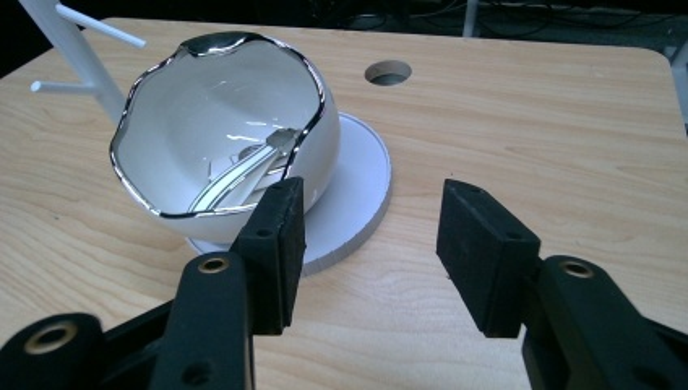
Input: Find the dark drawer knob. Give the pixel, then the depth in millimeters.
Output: No dark drawer knob in view, so I can't say.
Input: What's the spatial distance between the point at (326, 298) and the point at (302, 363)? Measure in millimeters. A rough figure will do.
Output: 40 mm.
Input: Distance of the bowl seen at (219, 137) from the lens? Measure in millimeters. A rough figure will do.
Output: 267 mm.
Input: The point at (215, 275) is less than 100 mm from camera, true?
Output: Yes.
